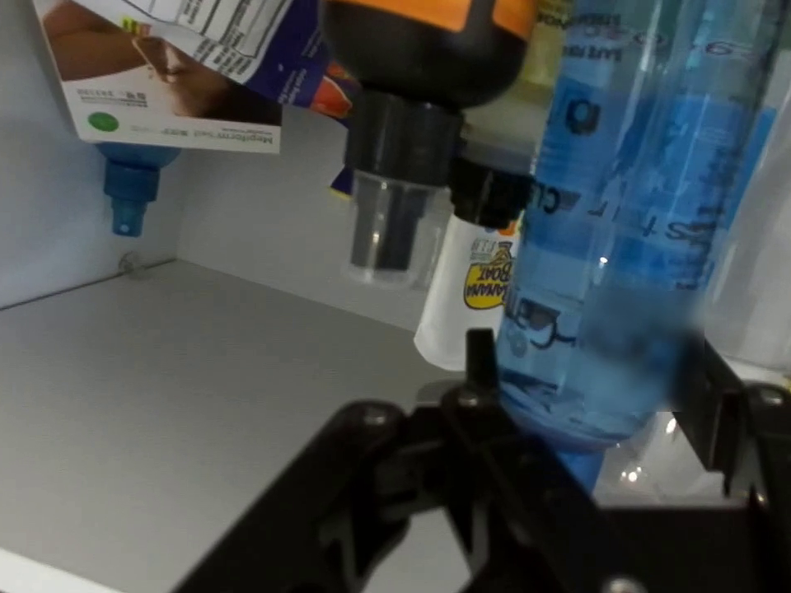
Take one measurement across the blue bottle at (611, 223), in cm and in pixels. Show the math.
True span: about 4.1 cm
Opposite edges: (530, 203), (710, 249)
Span in pixels = sqrt((710 - 530)^2 + (249 - 203)^2) = 186 px
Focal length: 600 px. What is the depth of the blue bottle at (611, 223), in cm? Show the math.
Depth = focal length * true span / span in pixels = 600 * 4.1 / 186 = 13.2 cm
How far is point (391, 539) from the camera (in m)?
0.118
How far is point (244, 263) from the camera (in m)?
0.445
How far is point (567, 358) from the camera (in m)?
0.139
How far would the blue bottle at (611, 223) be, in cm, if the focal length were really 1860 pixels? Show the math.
Depth = focal length * true span / span in pixels = 1860 * 4.1 / 186 = 41.0 cm
